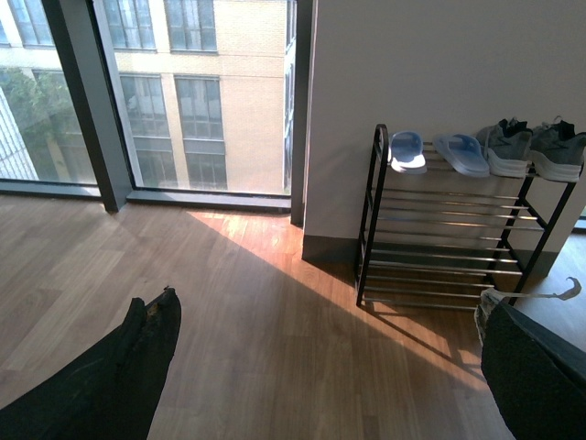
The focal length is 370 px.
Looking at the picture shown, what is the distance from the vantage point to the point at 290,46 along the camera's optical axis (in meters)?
1.32

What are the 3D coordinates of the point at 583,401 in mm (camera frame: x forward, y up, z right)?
(68, -33, 54)

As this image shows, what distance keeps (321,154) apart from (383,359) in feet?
1.91

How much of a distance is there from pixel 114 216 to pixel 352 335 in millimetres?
1106

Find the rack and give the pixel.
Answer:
(449, 229)

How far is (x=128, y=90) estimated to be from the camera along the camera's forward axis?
1486 millimetres

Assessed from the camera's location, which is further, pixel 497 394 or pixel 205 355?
pixel 205 355

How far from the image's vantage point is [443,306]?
106.3 cm

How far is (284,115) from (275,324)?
83.7cm

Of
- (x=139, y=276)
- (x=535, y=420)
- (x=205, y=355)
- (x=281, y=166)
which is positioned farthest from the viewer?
(x=281, y=166)

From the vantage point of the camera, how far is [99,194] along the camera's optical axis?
5.493 feet

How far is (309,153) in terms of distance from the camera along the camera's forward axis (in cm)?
106.8

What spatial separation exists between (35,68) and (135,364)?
74.29 inches

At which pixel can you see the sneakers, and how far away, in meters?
(535, 151), 0.810 meters

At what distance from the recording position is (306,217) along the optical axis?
1.18 m

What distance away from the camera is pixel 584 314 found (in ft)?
3.52

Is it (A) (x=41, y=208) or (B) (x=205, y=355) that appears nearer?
(B) (x=205, y=355)

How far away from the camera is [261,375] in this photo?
0.90m

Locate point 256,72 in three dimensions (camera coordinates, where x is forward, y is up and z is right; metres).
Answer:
(1.378, 0.575, -0.134)
